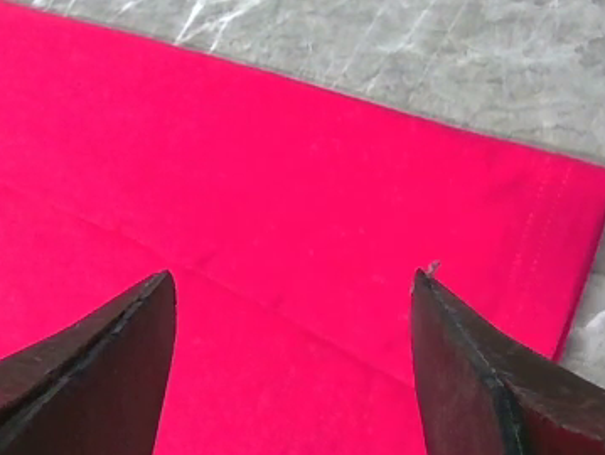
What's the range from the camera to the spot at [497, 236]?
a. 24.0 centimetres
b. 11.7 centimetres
a

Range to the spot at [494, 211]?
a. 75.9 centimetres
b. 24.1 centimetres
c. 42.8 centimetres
b

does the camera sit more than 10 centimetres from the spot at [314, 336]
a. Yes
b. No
a

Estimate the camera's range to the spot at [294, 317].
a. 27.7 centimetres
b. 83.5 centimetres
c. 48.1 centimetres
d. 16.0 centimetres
a

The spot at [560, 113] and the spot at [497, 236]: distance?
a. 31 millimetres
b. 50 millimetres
b

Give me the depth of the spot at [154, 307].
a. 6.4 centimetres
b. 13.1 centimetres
b

